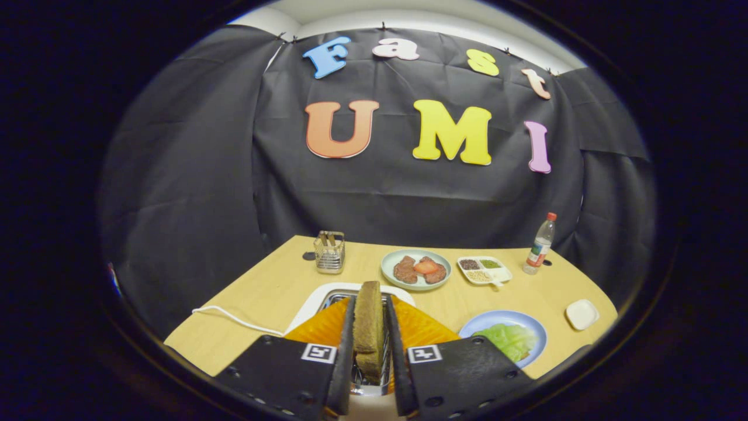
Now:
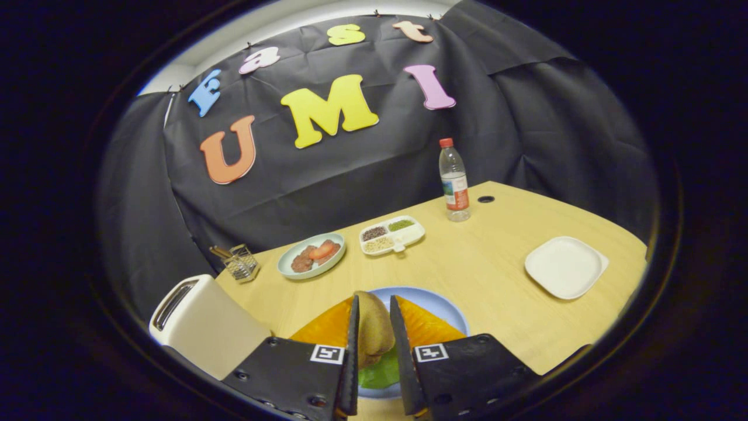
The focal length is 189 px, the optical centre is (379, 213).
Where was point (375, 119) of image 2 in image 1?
[488, 160]
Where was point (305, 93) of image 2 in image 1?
[439, 107]
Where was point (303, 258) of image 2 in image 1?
[407, 268]
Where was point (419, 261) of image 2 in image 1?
[507, 297]
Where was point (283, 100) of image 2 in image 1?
[416, 104]
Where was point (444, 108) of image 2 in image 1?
[541, 172]
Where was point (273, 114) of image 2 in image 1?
[400, 111]
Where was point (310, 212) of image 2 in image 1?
[400, 221]
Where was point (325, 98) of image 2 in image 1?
[455, 121]
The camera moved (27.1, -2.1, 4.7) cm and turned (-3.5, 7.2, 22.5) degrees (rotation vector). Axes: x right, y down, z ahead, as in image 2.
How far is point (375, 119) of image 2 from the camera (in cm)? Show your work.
Match in image 1: (488, 160)
Lens distortion: too large to triangulate
Depth by eye ~ 69.1 cm
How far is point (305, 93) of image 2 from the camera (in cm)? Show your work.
Match in image 1: (439, 107)
Lens distortion: too large to triangulate
Depth by eye ~ 60.2 cm
